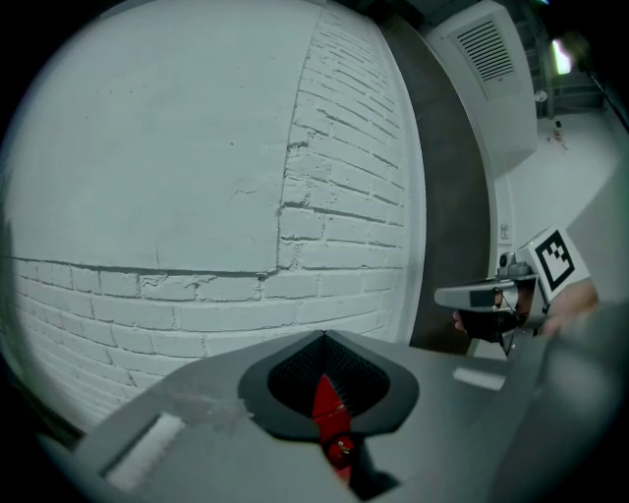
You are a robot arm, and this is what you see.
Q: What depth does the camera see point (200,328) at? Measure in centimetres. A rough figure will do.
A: 22
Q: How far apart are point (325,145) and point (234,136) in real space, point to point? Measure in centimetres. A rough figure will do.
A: 19
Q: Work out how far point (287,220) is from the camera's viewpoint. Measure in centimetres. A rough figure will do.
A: 27
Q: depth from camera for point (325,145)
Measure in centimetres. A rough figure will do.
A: 29
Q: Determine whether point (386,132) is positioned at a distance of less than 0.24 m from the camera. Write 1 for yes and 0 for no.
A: 0
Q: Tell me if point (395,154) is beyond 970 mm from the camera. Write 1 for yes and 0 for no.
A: 0
